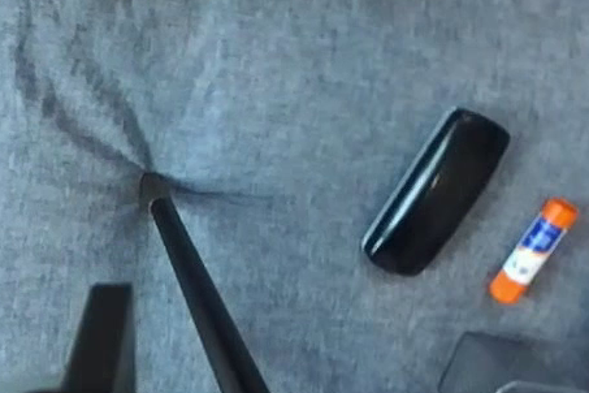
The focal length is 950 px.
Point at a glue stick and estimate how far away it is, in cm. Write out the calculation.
Pixel: (555, 216)
Edges: (498, 301), (566, 202)
Span in the image = √((566 − 498)² + (301 − 202)²) = 120 px
Physical span ≈ 11.0 cm
Depth = focal length × physical span / span in the image = 950 × 11.0 / 120 = 87.1 cm
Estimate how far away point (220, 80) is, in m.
0.81
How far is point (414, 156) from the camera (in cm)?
84.2
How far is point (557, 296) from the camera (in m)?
0.92
